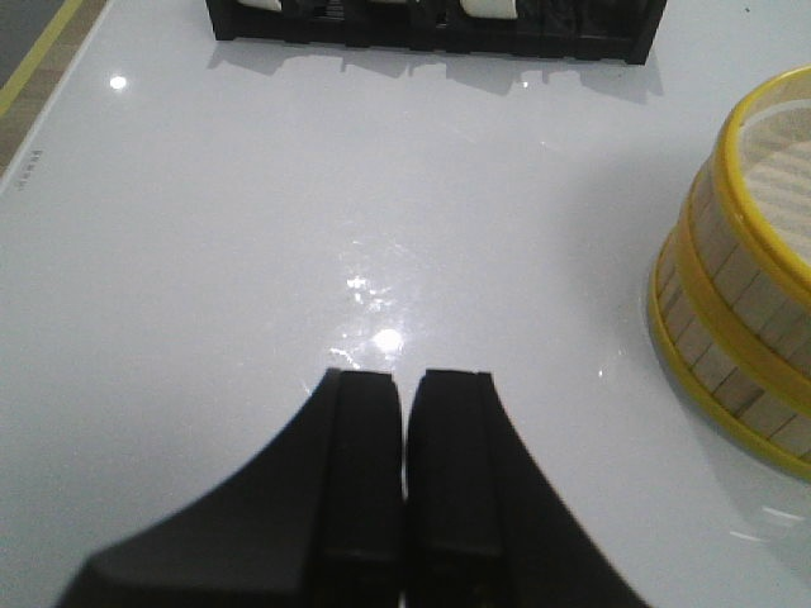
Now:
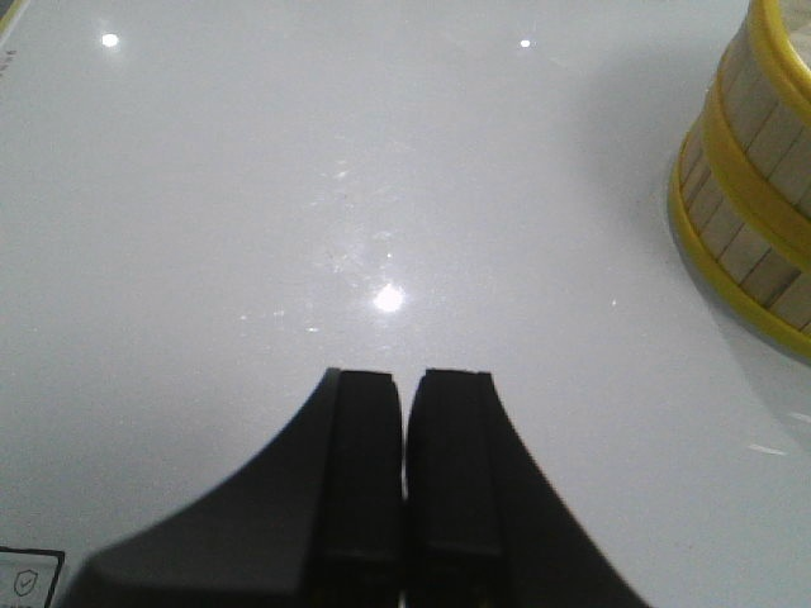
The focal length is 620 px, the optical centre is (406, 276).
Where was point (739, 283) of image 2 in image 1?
[711, 392]
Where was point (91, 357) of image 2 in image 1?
[115, 460]
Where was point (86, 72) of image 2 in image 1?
[110, 173]
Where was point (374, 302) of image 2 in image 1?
hidden
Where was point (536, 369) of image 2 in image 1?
hidden
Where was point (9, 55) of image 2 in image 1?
[35, 155]
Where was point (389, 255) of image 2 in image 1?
[390, 357]
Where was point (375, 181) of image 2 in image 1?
[377, 283]
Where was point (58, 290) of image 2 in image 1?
[84, 392]
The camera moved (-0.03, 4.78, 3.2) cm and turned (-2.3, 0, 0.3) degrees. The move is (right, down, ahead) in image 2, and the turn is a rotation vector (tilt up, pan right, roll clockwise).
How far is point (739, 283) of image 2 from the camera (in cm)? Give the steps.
In image 1: (711, 392)
Lens distortion: small
Corrected for the turn = (711, 392) rotated by (2.3, 0, -0.3) degrees = (710, 365)
Parallax in y = 365 - 283 = 82 px
Pixels from centre = 365 - 276 = 89 px
Depth = (focal length · move down - pixels from centre · move ahead) / parallax = (620 · 4.78 - 89 · 3.2) / 82 = (2963.6 - 284.8) / 82 = 2678.8 / 82 = 32.7 cm
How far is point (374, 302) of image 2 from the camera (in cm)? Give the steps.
In image 1: hidden, so can't triangulate
Estimated depth ≈ 34.5 cm
